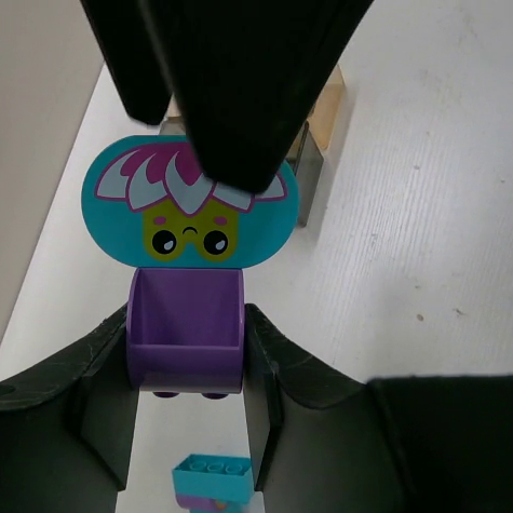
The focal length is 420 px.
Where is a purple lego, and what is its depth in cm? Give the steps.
Position in the image: (185, 315)
Edges: (185, 269), (185, 391)
Apparent span = 391 - 269 = 122 px
Physical span ≈ 3.5 cm
Depth = focal length × physical span / apparent span = 420 × 3.5 / 122 = 12.0 cm
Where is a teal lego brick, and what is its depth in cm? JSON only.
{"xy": [216, 477], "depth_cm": 30.9}
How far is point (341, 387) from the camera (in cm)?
7.4
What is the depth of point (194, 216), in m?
0.122
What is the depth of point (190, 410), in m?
0.406
